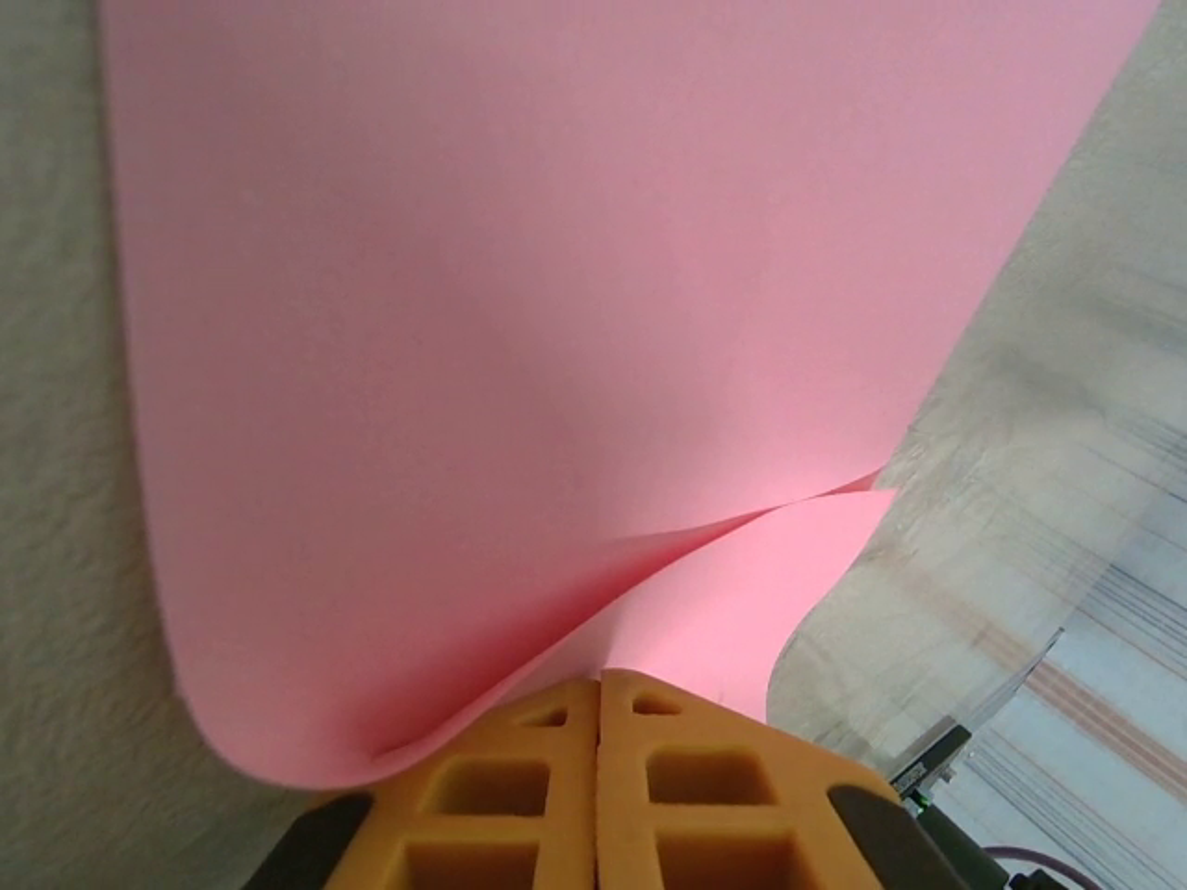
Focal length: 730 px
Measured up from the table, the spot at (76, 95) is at 0 mm.
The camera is 40 mm above the table.
